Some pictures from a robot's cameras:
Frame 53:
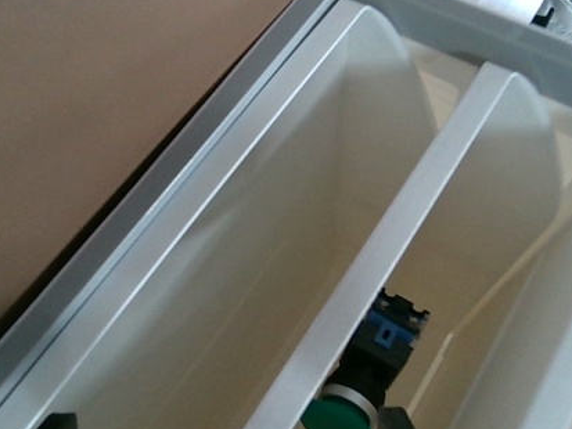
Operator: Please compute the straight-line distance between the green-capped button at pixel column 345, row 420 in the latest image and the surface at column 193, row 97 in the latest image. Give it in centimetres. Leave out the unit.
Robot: 14.3
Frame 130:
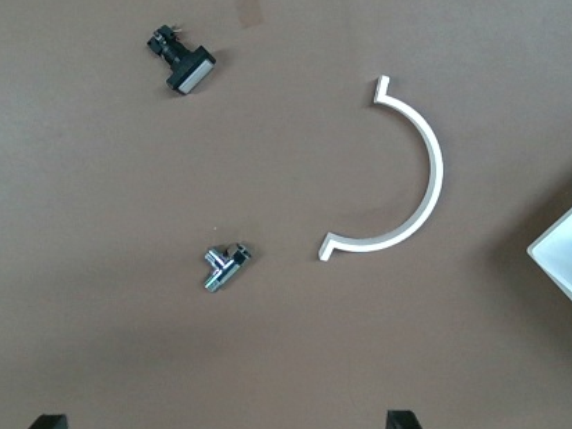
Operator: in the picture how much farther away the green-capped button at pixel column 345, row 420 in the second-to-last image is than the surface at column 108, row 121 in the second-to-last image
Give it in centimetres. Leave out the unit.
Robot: 5.9
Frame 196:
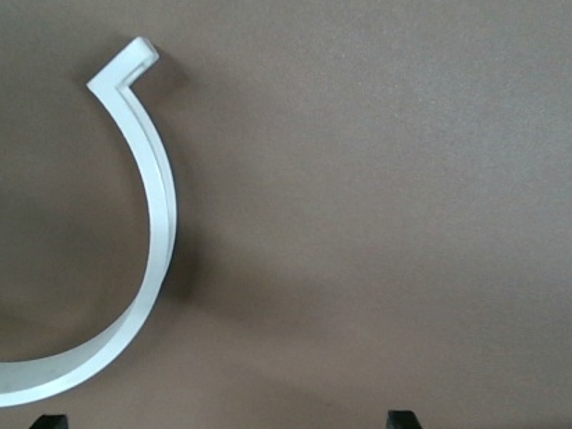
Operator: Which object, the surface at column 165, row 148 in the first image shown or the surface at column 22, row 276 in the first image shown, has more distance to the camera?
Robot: surface at column 165, row 148 in the first image shown
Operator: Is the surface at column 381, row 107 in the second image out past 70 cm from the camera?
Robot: No.
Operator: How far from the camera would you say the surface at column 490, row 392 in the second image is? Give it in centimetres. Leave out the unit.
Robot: 59.6
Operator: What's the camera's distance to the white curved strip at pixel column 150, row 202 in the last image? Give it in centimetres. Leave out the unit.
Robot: 20.4
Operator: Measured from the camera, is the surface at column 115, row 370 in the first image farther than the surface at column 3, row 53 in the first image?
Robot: Yes.
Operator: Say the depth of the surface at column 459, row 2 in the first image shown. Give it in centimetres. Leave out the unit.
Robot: 21.4
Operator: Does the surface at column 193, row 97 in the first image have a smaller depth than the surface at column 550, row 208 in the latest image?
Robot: Yes.
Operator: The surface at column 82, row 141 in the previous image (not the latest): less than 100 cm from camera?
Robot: Yes.
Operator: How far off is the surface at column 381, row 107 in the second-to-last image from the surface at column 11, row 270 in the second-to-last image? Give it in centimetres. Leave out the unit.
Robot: 43.8
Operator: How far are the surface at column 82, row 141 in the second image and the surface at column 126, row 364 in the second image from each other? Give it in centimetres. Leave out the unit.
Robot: 25.3
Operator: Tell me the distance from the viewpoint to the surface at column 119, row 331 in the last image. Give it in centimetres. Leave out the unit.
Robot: 21.3
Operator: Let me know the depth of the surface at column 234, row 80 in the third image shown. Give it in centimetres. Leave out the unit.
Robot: 21.1
